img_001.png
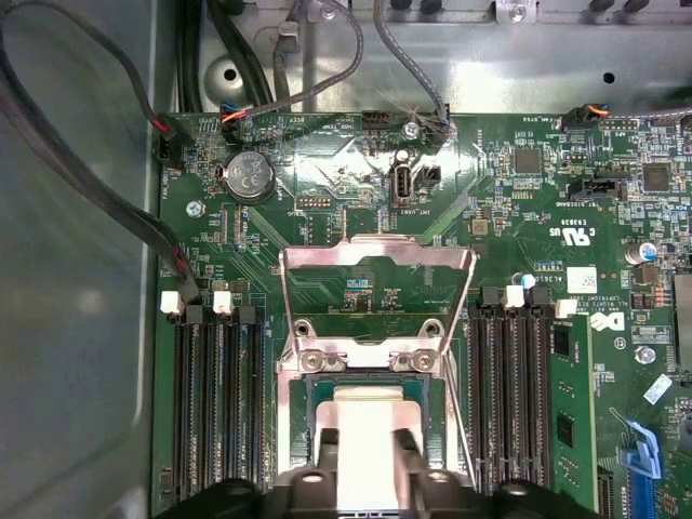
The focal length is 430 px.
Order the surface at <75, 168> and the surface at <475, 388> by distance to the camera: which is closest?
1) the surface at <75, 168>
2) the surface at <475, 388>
1
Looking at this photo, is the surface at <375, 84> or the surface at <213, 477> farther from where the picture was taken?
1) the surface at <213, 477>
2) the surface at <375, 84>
2
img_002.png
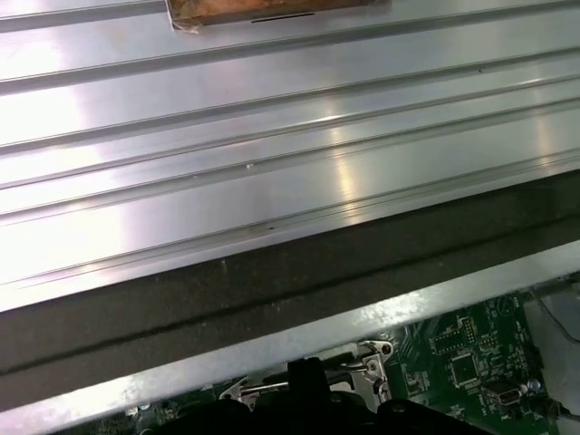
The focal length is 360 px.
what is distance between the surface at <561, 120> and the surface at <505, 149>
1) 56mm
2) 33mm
1
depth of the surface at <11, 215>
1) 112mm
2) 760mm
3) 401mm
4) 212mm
4
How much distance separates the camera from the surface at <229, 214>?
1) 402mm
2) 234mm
2
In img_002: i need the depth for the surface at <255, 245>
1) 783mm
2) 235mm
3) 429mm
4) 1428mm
2
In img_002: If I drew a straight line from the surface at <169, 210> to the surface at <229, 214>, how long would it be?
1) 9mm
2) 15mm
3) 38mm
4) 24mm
3
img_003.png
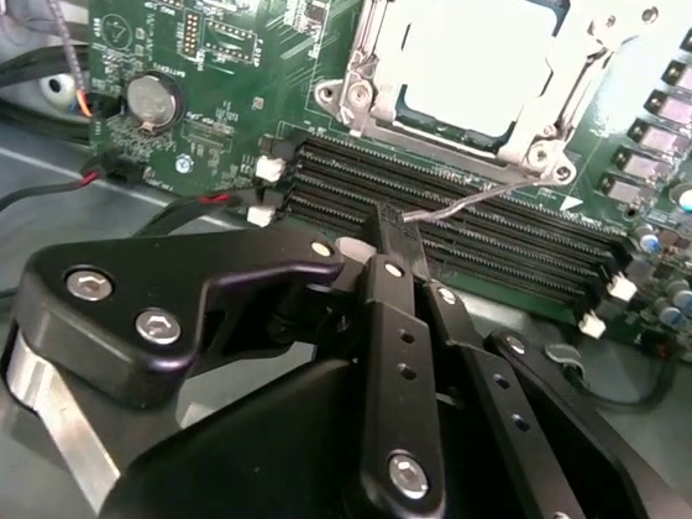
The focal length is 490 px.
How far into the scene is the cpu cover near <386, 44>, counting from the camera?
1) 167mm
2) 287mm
1
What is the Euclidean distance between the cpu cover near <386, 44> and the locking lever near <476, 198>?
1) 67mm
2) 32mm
1
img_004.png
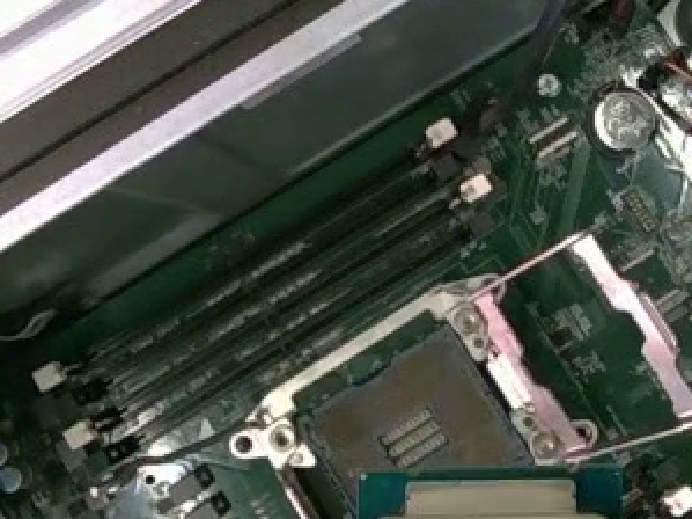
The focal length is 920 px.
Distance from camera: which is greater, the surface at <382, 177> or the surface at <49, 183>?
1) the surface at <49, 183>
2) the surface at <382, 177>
2
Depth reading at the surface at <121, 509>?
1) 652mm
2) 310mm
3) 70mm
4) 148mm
2
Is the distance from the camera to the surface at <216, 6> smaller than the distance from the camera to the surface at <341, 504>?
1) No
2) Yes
2
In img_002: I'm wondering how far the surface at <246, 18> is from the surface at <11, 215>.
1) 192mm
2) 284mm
1
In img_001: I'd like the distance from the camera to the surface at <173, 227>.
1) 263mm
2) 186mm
2
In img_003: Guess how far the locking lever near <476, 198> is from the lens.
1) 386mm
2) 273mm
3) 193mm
3
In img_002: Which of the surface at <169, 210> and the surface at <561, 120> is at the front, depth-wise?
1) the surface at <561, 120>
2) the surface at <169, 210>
2
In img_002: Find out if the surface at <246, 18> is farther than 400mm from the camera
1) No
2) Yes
1
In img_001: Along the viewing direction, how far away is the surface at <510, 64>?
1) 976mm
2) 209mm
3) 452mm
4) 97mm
2
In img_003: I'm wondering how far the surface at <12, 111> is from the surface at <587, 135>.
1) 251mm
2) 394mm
1
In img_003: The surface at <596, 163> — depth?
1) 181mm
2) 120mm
1
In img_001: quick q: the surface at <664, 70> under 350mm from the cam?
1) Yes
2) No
1
